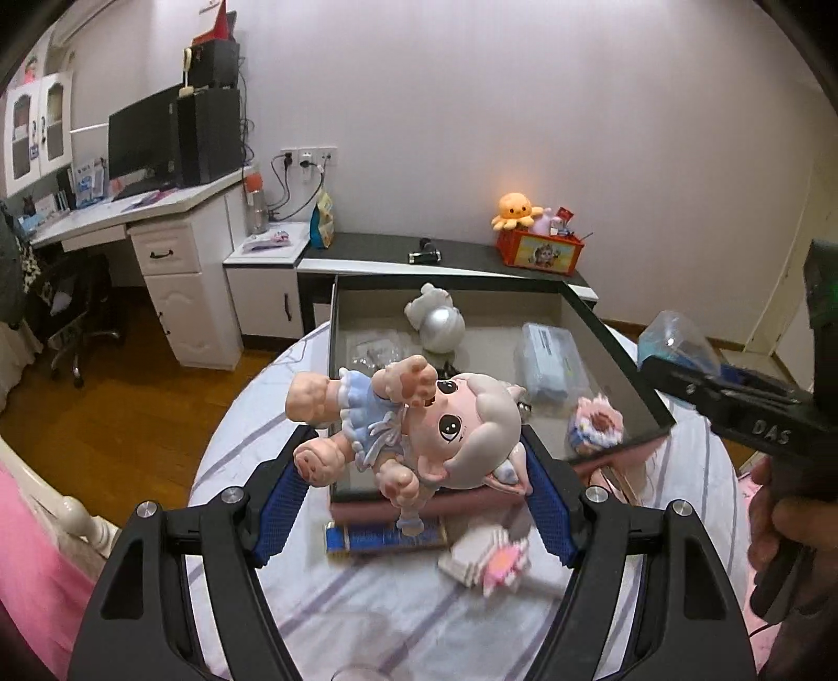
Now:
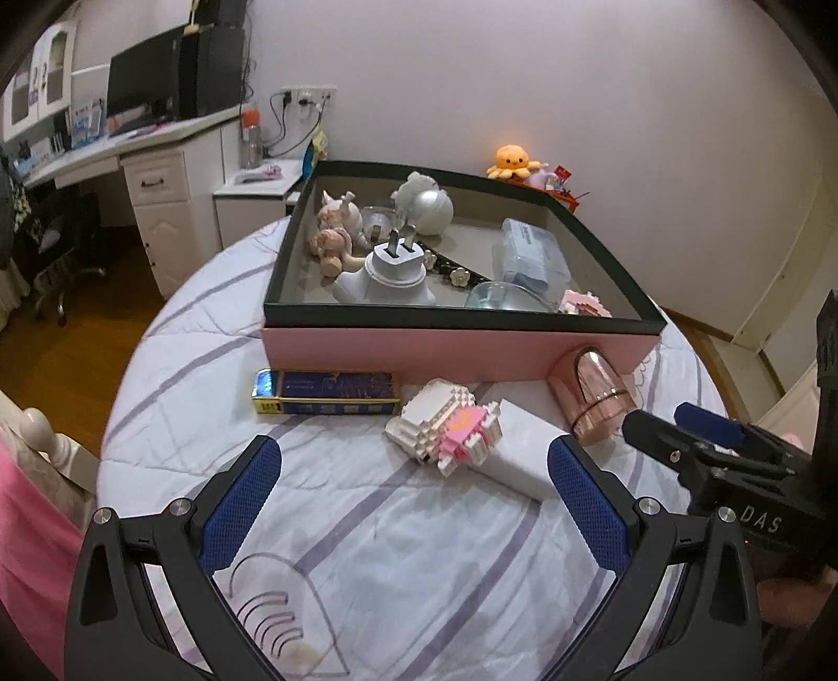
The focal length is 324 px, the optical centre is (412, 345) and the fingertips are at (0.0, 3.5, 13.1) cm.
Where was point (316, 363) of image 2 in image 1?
[374, 520]
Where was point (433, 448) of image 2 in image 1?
[478, 579]
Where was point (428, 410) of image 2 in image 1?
[473, 552]
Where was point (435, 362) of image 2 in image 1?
[473, 506]
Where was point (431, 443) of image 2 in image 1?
[477, 576]
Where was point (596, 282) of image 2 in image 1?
[610, 375]
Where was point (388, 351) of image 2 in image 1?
[436, 508]
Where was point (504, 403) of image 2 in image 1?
[532, 533]
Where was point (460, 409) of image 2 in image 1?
[499, 551]
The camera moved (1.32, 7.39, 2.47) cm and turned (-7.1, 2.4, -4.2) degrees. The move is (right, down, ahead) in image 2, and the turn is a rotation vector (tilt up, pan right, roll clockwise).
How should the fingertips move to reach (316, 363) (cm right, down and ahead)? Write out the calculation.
Match in image 1: (374, 520)
Lens distortion: too large to triangulate
Estimated depth: about 16.7 cm
Right of the camera: about -5.1 cm
Down from the camera: about 1.0 cm
Offset = (right, down, depth) - fingertips = (-5.1, 1.0, 16.7) - (0.0, 3.5, 13.1) = (-5.1, -2.5, 3.6) cm
Between the fingers? no
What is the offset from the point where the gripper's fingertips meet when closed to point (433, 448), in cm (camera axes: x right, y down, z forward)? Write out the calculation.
Match in image 1: (478, 579)
Lens distortion: too large to triangulate
Estimated depth: about 14.6 cm
Right of the camera: about 1.0 cm
Down from the camera: about 4.8 cm
Offset = (right, down, depth) - fingertips = (1.0, 4.8, 14.6) - (0.0, 3.5, 13.1) = (1.0, 1.3, 1.5) cm
Between the fingers? maybe
